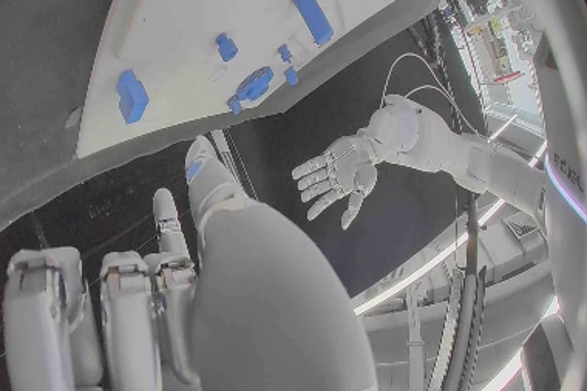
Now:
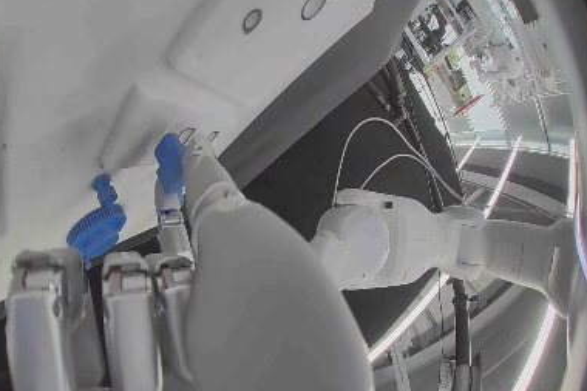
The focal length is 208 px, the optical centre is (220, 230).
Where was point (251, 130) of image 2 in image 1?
[335, 43]
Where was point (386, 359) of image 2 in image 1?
[401, 304]
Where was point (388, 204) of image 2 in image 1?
[419, 110]
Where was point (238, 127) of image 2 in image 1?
[334, 38]
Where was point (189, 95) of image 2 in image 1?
[334, 13]
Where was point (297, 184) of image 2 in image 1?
[342, 105]
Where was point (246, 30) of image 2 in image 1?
out of view
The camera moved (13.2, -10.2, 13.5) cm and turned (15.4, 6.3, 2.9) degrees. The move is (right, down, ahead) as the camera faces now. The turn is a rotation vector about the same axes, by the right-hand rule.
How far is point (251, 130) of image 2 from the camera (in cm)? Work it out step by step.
In image 1: (335, 43)
Lens distortion: too large to triangulate
Depth ~ 26.4 cm
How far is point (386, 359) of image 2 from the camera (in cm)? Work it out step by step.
In image 1: (401, 304)
Lens distortion: too large to triangulate
Depth ~ 220.6 cm
